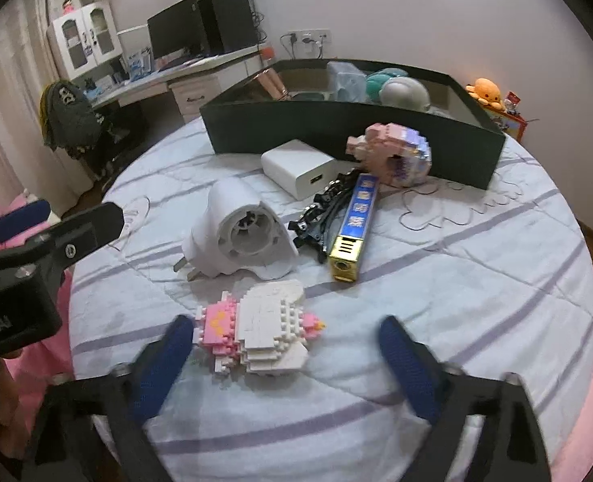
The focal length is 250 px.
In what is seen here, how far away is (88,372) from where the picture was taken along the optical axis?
10.2 cm

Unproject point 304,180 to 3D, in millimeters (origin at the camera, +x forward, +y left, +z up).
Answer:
(176, -6, 44)

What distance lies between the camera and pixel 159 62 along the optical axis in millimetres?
1338

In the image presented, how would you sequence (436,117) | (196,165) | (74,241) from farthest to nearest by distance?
(196,165)
(436,117)
(74,241)

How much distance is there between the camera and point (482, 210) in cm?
15.8

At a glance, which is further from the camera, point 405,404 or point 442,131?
point 442,131

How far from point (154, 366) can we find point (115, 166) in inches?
80.10

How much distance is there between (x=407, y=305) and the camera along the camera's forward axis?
0.394 ft

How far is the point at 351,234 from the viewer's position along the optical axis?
0.442 ft

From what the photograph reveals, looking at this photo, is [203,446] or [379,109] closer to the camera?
[203,446]

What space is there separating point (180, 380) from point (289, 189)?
0.481 feet

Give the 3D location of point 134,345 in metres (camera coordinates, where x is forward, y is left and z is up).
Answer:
(0.115, 0.095, -0.061)

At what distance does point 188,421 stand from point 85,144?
172.9 cm

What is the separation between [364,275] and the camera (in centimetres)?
13.5

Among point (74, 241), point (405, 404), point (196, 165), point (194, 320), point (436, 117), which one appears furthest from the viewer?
point (196, 165)

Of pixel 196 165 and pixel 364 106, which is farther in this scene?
pixel 196 165

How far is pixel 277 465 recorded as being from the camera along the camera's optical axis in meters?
0.074

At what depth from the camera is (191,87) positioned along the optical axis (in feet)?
3.107

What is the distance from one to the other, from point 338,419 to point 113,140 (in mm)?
1940

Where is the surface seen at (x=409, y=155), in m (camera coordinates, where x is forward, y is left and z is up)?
(0.153, -0.078, 0.060)

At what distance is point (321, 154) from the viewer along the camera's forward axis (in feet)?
0.613

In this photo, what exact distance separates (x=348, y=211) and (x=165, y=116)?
2210mm
